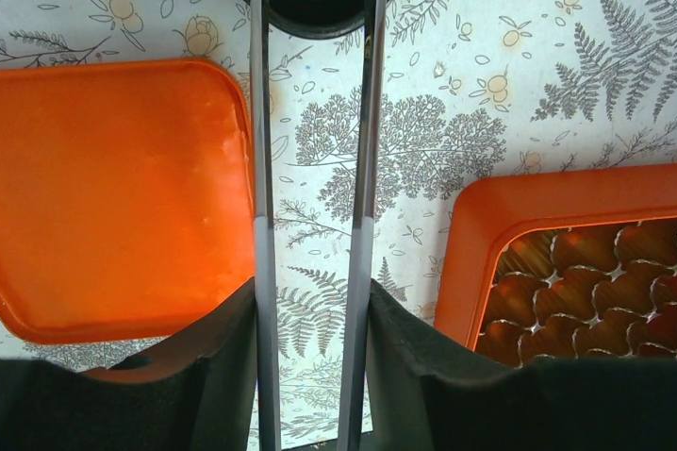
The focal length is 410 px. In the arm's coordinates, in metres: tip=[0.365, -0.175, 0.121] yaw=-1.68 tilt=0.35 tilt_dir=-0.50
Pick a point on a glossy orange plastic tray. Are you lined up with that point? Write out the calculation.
Glossy orange plastic tray: pixel (86, 175)
Spot straight below the gripper: (290, 162)
Offset right in the image ~ -0.119 m
Offset up in the image ~ -0.002 m
Image right, in the arm's axes = (cos(yaw), sin(yaw)) = (cos(-1.68), sin(-1.68)) = (-0.109, -0.994)
Image up, in the arm's axes = (-sin(yaw), cos(yaw)) = (0.994, -0.109)
Move = offset right * image right + offset up * image up = -0.119 * (-0.109, -0.994) + (-0.002) * (0.994, -0.109) = (0.011, 0.119) m
New position = tip + move = (0.365, -0.175) + (0.011, 0.119) = (0.376, -0.056) m
Length of the move = sqrt(0.011**2 + 0.119**2) = 0.120 m
Lined up (within 0.02 m)? 0.120 >= 0.02, so no
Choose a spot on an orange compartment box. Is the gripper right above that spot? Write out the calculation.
Orange compartment box: pixel (580, 268)
Spot straight below the gripper: (290, 162)
Offset right in the image ~ 0.182 m
Offset up in the image ~ -0.064 m
Image right, in the arm's axes = (cos(yaw), sin(yaw)) = (cos(-1.68), sin(-1.68)) = (-0.109, -0.994)
Image up, in the arm's axes = (-sin(yaw), cos(yaw)) = (0.994, -0.109)
Move = offset right * image right + offset up * image up = 0.182 * (-0.109, -0.994) + (-0.064) * (0.994, -0.109) = (-0.083, -0.174) m
New position = tip + move = (0.365, -0.175) + (-0.083, -0.174) = (0.282, -0.349) m
Length of the move = sqrt((-0.083)**2 + (-0.174)**2) = 0.193 m
Lined up (within 0.02 m)? 0.193 >= 0.02, so no
